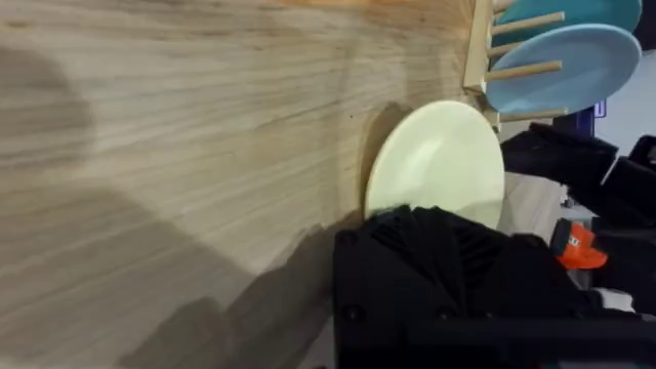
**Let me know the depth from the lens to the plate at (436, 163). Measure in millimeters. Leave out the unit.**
209

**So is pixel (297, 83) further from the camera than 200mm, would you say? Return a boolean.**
false

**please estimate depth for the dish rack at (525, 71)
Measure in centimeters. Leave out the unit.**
30.3

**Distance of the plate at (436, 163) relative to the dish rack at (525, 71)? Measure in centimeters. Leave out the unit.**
16.0

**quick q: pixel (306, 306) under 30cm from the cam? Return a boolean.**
true

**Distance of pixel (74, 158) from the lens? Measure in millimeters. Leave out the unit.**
89

